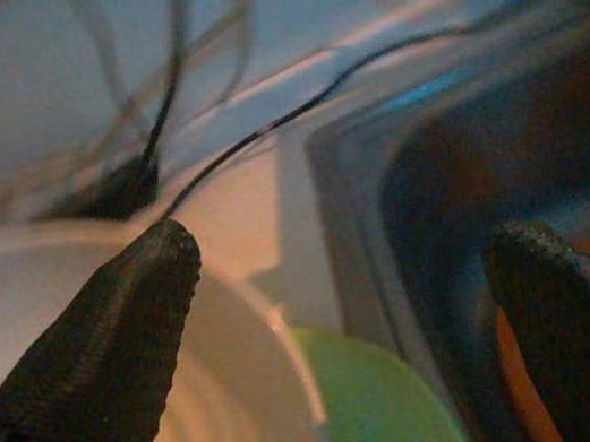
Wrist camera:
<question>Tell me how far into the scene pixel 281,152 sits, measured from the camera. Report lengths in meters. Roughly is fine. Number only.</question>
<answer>0.38</answer>
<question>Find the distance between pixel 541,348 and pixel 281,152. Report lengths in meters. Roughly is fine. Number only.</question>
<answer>0.31</answer>
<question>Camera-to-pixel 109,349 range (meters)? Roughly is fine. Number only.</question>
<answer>0.07</answer>
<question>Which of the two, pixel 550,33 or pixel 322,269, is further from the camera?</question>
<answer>pixel 550,33</answer>
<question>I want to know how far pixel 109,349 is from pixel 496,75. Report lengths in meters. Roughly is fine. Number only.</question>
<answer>0.34</answer>
